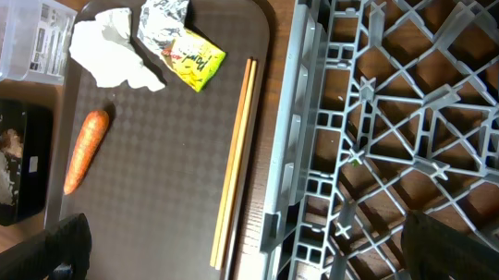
Test item: indicate whether the brown tray at column 146, row 197 is located left or right of the gripper.
left
Is the foil at column 163, row 15 left or right of the gripper, and by how much? Answer in centimetres. Just the number. Count right as positive.
-10.5
What's the straight-line gap from fingertip to the carrot at column 95, row 126? Answer in centimetres. Just the number.
36.0
I need the approach-axis distance from the fingertips to the foil at column 163, row 15. Answer in centimetres. Just the number.
30.7
